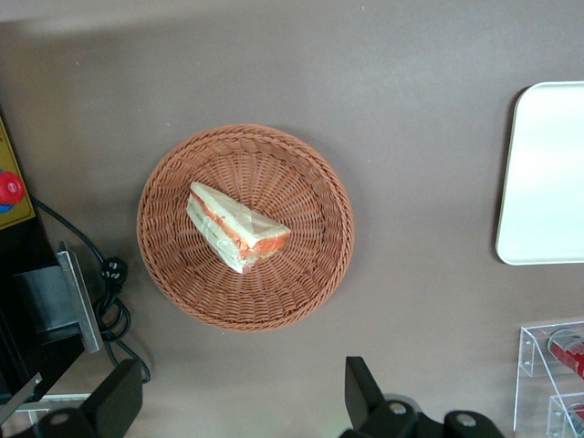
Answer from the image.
Does this frame include the basket?
yes

